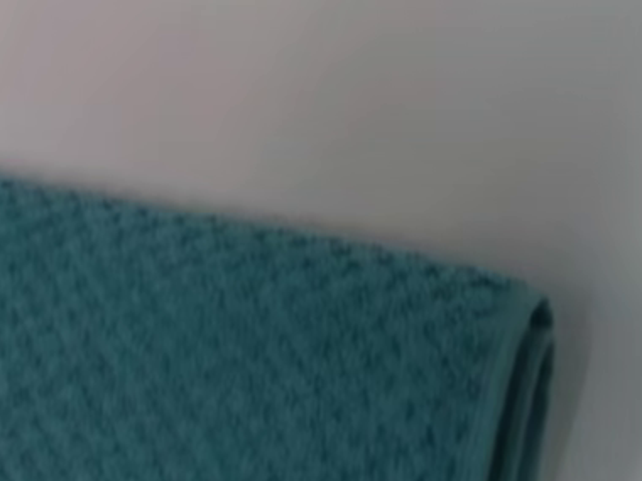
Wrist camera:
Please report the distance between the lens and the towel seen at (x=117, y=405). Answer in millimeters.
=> 246 mm
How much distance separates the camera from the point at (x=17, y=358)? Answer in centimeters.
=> 25.2 cm
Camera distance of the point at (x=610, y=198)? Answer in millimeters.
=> 254 mm
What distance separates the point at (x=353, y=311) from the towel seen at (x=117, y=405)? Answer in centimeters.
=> 6.0 cm
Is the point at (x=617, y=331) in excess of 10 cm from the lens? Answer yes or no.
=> Yes
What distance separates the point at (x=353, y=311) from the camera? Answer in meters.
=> 0.237 m
